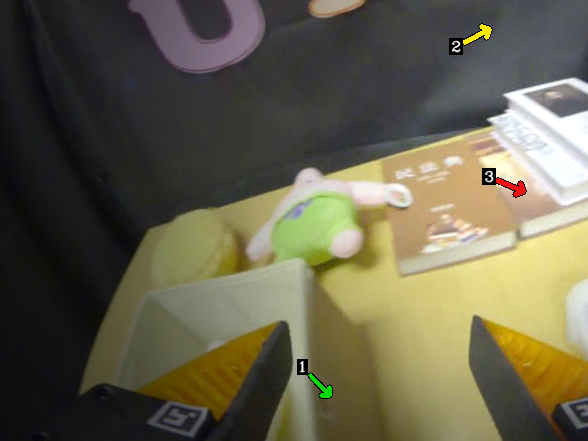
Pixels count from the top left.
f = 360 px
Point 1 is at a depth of 24.4cm.
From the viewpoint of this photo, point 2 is 60.7cm away.
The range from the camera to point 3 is 44.1cm.
